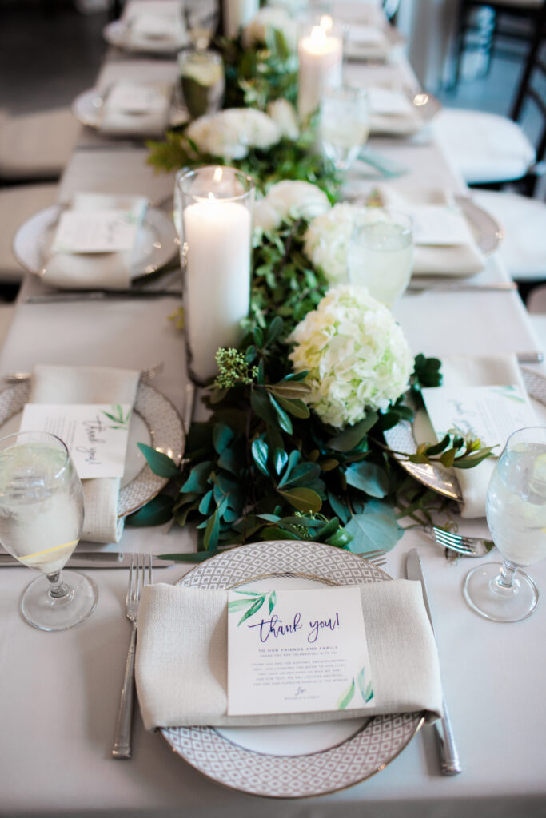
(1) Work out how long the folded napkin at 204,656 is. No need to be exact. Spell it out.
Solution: Twenty-eight centimetres
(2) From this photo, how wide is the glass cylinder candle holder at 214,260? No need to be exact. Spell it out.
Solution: Eight centimetres
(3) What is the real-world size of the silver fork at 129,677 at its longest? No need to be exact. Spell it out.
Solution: Twenty centimetres
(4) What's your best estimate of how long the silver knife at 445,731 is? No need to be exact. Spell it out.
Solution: Twenty-one centimetres
